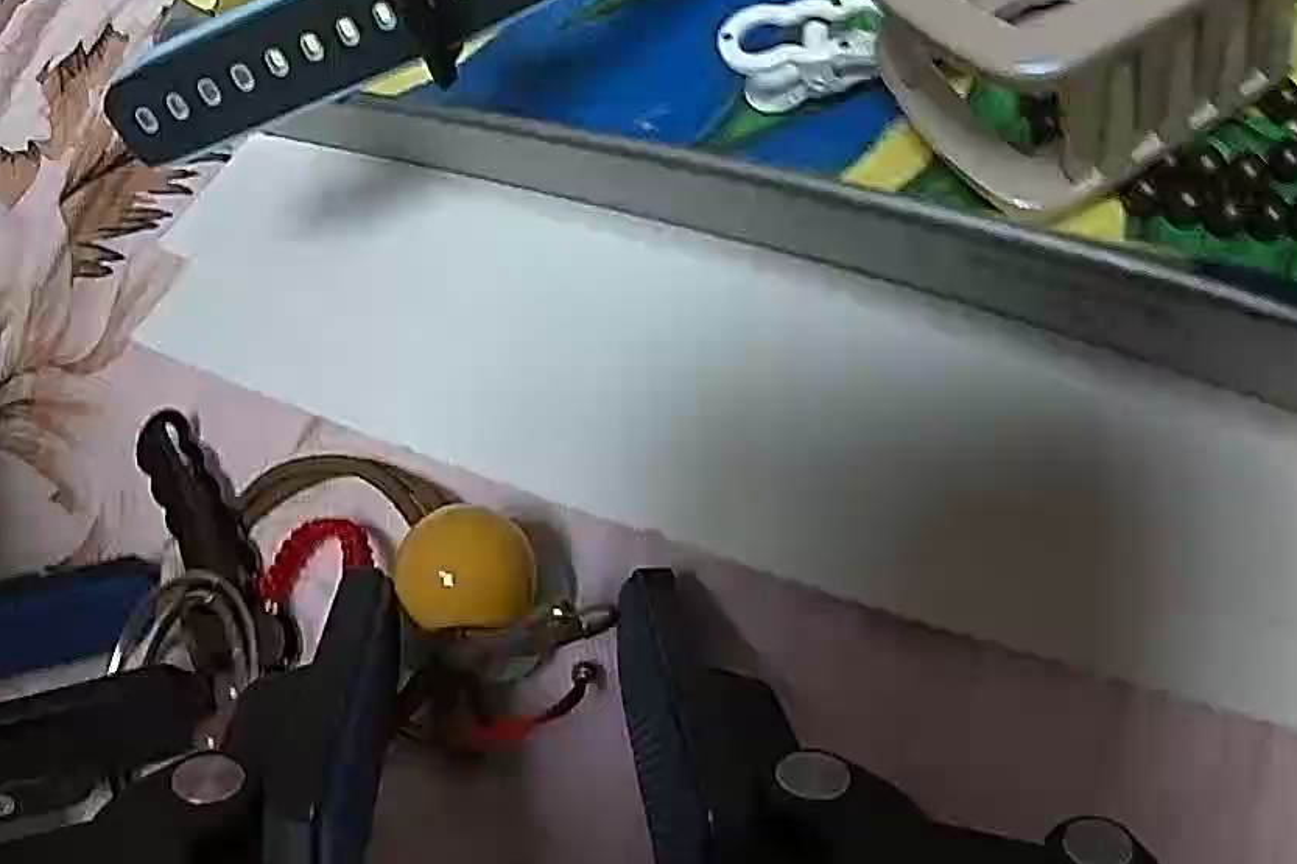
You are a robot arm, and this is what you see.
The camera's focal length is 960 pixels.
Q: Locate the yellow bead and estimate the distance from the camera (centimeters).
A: x=466, y=572, 11.3 centimetres
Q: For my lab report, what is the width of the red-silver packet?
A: I can't tell, because I don't see any red-silver packet.
